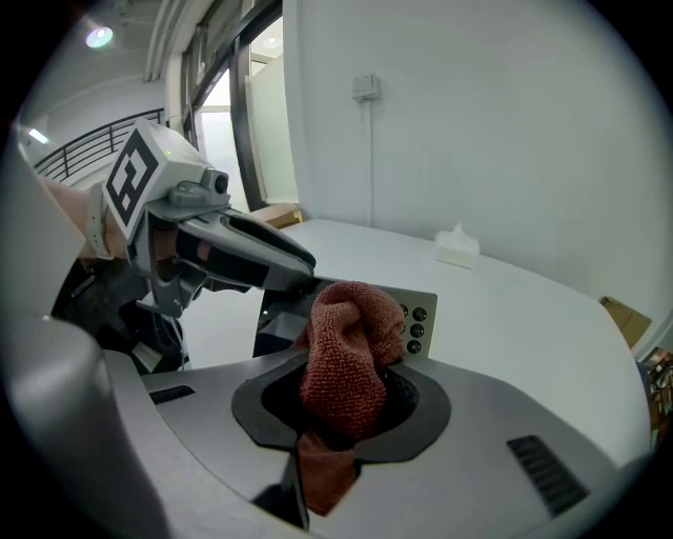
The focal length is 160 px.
How far is the cloth near (346,362) from where the picture was taken? Use metres. Answer: 0.067
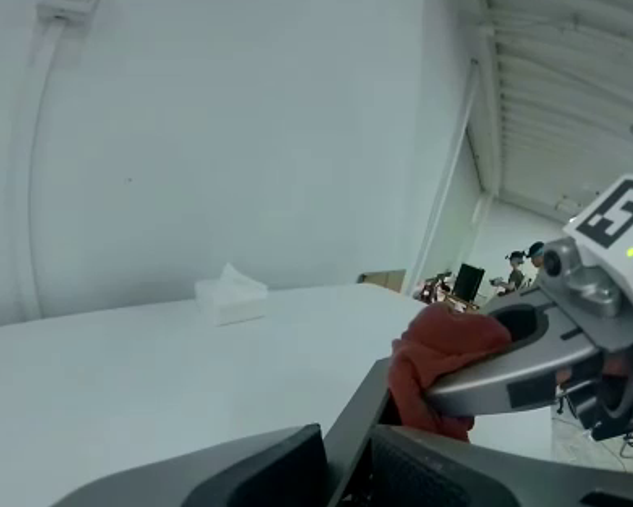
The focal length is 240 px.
How far is the cloth near (444,362) from where the picture was taken? Use metres. Answer: 0.123
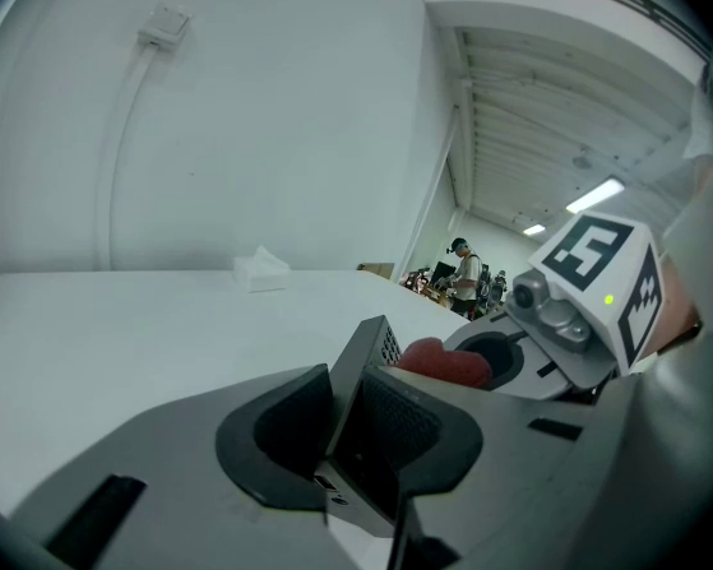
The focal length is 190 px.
How far is the cloth near (444,362) from where the picture was taken? Use metres. Answer: 0.110
